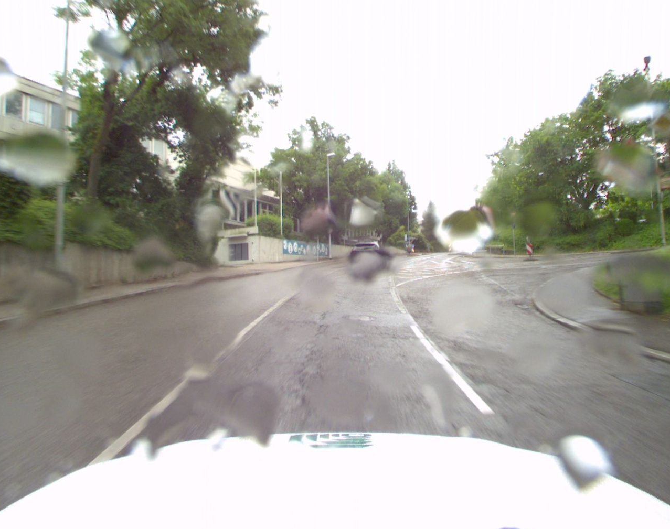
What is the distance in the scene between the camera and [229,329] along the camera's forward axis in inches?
364

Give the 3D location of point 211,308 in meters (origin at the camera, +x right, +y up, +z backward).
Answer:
(-3.03, -1.02, -12.37)

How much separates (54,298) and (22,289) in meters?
0.83

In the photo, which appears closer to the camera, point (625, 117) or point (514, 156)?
point (625, 117)

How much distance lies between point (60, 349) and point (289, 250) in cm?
4283

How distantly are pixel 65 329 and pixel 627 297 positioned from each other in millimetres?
10925

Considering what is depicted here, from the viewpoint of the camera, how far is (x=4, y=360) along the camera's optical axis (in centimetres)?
668

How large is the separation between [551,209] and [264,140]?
24.4m

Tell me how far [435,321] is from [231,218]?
162 ft

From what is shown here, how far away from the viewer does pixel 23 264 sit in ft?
43.6

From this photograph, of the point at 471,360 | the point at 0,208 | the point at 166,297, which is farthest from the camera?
the point at 166,297

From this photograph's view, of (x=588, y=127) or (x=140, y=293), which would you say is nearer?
(x=140, y=293)

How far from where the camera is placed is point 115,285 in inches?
709

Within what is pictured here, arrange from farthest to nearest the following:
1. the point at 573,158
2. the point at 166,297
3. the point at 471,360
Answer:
the point at 573,158 > the point at 166,297 > the point at 471,360

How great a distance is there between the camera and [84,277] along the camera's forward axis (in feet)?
53.1

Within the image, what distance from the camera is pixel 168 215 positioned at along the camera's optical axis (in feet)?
76.5

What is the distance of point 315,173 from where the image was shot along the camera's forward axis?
175 ft

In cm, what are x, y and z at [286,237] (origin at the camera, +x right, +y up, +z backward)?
(-494, 270, -5024)

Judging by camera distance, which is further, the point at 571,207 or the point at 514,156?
the point at 514,156

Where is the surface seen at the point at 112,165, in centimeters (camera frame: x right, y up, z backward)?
(-1013, 446, -2259)

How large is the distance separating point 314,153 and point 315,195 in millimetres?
4620

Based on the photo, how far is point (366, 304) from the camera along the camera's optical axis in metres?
13.1

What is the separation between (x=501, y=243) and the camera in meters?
49.0
